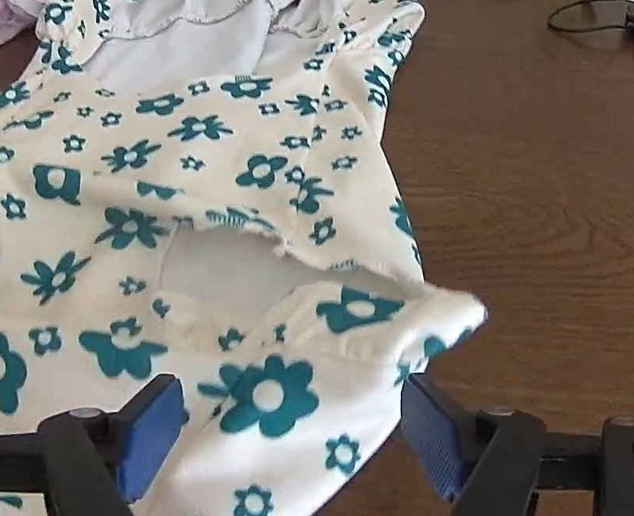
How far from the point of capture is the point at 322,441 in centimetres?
17.5

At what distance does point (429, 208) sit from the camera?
11.33 inches

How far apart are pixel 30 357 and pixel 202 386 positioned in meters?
0.068

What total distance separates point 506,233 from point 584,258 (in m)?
0.041

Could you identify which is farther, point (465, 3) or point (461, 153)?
point (465, 3)

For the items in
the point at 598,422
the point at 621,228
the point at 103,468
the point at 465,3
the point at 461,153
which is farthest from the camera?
the point at 465,3

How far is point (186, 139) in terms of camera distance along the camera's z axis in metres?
0.318

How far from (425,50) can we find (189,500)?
36.9cm

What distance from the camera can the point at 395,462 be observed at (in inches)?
7.54

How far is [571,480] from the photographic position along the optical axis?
0.083 metres

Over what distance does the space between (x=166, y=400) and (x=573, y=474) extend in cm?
7.9

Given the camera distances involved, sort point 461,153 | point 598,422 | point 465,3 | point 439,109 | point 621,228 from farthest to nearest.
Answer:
1. point 465,3
2. point 439,109
3. point 461,153
4. point 621,228
5. point 598,422

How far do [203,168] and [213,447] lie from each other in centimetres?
16.7

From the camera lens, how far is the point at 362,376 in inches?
7.03

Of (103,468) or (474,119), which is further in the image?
(474,119)

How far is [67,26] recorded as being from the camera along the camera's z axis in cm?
40.4

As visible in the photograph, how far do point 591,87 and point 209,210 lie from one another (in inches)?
11.80

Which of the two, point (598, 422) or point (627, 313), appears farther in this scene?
point (627, 313)

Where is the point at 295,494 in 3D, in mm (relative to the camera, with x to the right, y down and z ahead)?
(-6, 71, 167)

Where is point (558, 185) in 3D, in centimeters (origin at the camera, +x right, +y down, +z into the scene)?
(13.3, -3.9, 30.2)

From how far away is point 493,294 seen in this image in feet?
0.810

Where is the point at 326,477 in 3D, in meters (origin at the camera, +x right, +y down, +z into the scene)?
(0.003, 0.067, 0.172)

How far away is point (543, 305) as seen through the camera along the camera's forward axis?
0.241 meters
